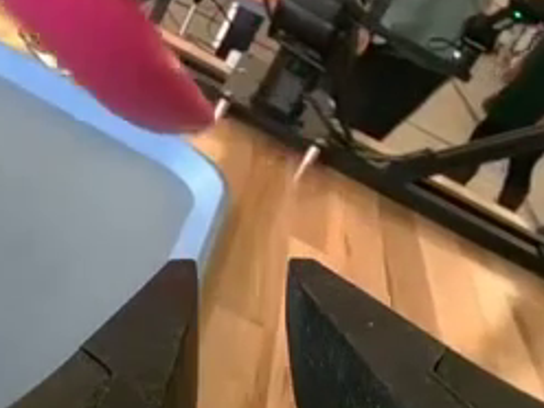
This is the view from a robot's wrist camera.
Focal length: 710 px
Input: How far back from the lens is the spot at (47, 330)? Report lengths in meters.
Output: 0.354 m from the camera.
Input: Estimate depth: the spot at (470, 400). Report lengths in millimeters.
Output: Roughly 68 mm.
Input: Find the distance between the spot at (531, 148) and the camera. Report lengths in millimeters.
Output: Roughly 774 mm.
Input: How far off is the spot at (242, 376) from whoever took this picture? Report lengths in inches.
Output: That's 16.0 in.
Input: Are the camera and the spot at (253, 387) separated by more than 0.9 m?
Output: no
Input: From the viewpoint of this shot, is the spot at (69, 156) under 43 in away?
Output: yes
